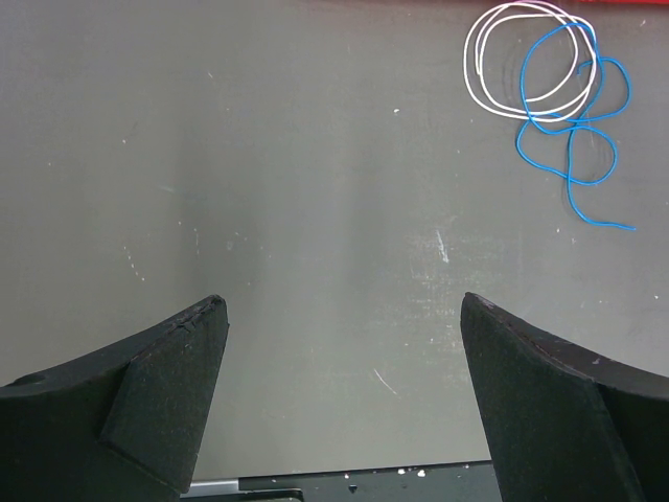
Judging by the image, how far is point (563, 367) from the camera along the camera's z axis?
0.263 ft

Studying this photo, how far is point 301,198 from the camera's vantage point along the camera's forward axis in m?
0.314

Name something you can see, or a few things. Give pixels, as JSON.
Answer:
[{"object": "blue cable", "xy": [573, 126]}, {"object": "white cable", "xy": [469, 74]}]

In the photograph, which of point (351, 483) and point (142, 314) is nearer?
point (142, 314)

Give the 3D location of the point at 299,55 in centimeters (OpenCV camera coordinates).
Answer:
(-3.1, -15.1, 31.3)

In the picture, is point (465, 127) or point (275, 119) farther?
point (465, 127)

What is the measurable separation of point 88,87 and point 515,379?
332mm

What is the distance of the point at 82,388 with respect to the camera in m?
0.068

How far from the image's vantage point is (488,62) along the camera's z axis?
0.334 metres

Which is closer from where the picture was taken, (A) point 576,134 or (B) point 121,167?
(B) point 121,167

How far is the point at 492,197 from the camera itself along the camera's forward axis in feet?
1.099

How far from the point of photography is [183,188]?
30.2 centimetres

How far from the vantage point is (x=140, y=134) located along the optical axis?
29.8 centimetres

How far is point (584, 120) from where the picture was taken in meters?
0.344

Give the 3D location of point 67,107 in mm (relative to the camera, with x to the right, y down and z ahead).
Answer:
(-196, -104, 290)

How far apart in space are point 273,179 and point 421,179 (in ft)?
0.385

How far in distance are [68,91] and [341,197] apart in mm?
211

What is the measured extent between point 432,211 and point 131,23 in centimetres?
26.6
